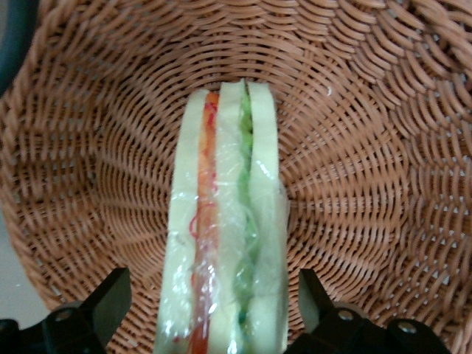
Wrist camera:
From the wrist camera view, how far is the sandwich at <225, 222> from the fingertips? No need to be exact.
6 cm

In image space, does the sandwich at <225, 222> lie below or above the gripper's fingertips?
above

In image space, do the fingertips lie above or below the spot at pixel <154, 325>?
above

